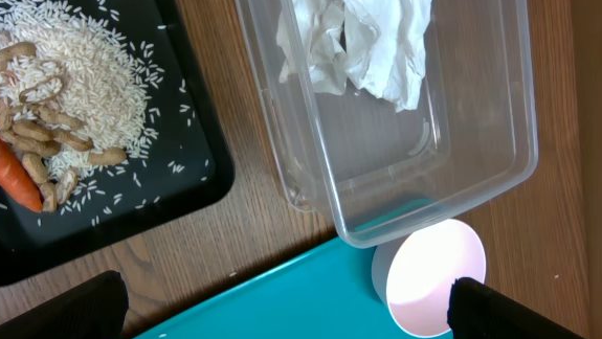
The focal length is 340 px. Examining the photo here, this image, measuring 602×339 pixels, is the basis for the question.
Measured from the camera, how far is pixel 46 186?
23.8 centimetres

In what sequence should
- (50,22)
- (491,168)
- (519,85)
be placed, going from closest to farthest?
(50,22), (519,85), (491,168)

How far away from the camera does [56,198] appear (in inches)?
9.58

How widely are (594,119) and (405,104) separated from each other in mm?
319

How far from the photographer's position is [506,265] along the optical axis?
1.445 feet

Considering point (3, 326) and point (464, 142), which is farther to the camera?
point (464, 142)

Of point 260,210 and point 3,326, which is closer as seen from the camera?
point 3,326

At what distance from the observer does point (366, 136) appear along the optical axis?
0.339 metres

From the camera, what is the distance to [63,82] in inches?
8.91

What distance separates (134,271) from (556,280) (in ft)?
1.770

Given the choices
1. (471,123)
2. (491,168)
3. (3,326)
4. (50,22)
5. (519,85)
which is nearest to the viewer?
(3,326)

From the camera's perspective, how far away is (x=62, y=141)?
0.764 feet

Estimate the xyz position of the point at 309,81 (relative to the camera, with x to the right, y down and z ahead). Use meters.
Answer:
(0.005, -0.054, 0.207)

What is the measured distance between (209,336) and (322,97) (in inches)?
9.51

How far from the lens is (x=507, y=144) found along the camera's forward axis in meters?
0.292

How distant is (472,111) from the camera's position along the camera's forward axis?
320mm

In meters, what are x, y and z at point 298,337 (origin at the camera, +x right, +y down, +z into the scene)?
(-0.002, 0.168, 0.338)

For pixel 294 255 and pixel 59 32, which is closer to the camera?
pixel 59 32

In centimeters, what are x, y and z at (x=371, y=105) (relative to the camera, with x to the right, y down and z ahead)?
(6.8, -6.3, 33.7)

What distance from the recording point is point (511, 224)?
1.426 ft

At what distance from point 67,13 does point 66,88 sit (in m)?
0.056

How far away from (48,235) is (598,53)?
1.964ft

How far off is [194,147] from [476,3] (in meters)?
0.264
